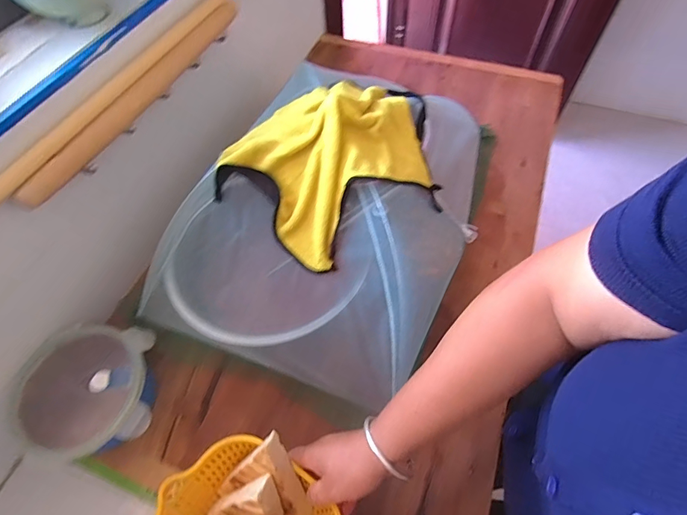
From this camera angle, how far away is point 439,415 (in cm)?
33.0

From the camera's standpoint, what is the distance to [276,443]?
14.98 inches

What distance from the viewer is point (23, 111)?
0.426m

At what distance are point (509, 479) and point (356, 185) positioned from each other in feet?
1.161

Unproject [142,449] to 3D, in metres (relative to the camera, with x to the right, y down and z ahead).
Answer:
(-0.262, 0.251, 0.513)

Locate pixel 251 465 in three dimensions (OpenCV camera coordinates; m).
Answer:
(-0.090, 0.204, 0.384)

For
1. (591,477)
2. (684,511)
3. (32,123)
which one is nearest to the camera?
(684,511)

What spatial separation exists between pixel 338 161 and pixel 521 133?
0.493 m

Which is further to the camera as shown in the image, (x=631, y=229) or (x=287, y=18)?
(x=287, y=18)

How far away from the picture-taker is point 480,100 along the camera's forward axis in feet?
2.899

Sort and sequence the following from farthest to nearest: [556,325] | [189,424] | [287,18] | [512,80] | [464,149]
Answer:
[287,18], [512,80], [464,149], [189,424], [556,325]

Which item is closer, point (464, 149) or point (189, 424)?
point (189, 424)

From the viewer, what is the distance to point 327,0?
1015 millimetres

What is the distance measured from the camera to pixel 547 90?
86.0 centimetres

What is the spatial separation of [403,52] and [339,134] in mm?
601

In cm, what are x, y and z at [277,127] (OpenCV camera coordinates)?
(-8.7, -17.4, 52.3)

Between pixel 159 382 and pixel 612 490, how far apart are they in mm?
543

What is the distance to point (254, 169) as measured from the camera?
1.613 ft

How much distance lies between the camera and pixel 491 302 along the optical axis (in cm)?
32.5

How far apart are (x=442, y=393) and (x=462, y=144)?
18.94 inches

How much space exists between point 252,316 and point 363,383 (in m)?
0.161

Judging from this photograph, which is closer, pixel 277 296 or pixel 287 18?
pixel 277 296

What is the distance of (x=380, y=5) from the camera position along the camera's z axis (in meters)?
1.802
